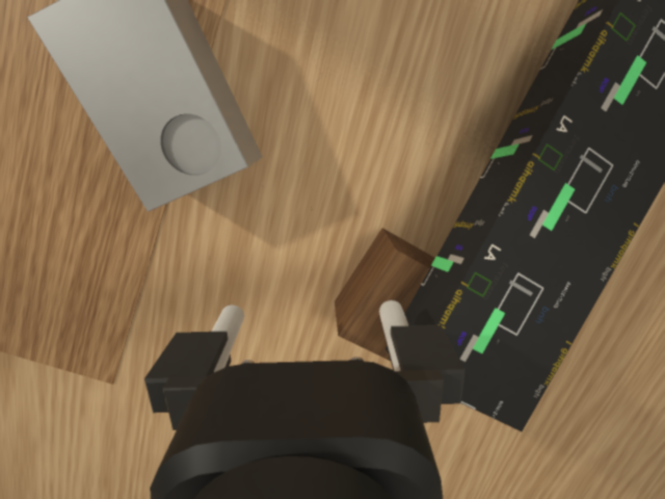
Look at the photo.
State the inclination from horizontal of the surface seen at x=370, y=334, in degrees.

0

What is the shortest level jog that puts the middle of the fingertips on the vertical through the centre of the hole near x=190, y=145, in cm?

9.5

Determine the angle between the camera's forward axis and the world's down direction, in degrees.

20

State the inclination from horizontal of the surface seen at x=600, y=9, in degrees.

90

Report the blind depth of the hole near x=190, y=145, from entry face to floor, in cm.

0.3

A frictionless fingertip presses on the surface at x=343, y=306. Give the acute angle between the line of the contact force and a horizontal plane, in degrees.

0

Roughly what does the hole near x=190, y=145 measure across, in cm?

2.9

